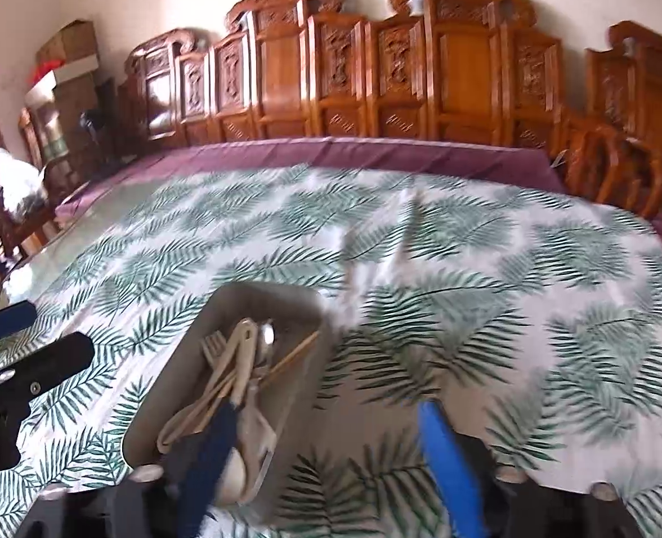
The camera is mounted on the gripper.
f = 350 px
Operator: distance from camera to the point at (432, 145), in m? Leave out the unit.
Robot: 1.081
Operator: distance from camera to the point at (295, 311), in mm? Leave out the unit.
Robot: 338
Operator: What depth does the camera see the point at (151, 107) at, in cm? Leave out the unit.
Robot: 151.1
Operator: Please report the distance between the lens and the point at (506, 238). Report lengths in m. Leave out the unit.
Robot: 0.443
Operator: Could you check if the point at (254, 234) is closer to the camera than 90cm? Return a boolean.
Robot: True
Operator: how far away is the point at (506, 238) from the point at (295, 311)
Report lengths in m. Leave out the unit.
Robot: 0.312
